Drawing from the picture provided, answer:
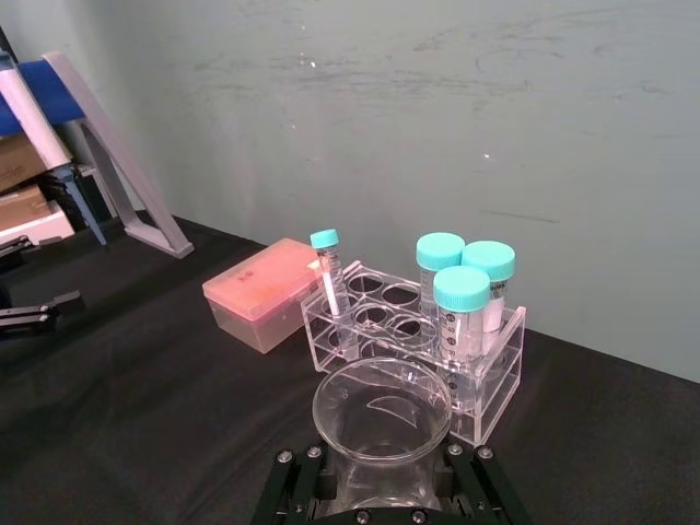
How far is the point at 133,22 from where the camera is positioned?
1.024 metres

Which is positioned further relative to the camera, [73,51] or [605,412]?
[73,51]

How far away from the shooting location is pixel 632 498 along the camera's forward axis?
263 millimetres

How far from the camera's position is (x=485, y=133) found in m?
0.615

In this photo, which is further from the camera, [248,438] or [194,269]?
[194,269]

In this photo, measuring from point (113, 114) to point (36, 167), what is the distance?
0.511m

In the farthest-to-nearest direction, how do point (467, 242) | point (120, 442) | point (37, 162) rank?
point (37, 162)
point (467, 242)
point (120, 442)

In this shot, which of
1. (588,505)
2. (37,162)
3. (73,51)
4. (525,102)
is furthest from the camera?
(37,162)

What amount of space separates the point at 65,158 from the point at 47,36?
1.229m

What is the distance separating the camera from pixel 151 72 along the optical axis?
108.3 centimetres

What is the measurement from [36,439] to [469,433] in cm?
36.0

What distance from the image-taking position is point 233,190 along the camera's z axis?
1.106 meters

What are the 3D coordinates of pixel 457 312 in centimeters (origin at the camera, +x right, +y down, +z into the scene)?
(6.5, 2.9, 25.7)

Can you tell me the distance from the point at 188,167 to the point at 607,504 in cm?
118.5

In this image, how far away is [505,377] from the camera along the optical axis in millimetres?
307

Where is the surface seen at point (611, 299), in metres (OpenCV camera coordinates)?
(0.377, 0.051, 0.613)

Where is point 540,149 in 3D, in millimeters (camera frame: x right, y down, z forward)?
(258, -154, 577)

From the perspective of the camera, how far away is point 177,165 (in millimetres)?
1226

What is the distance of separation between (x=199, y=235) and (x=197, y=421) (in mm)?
362

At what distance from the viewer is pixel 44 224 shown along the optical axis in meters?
1.523

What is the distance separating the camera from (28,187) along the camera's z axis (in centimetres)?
156.3

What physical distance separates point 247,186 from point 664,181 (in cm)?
83.5

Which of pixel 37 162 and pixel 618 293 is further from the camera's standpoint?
pixel 37 162
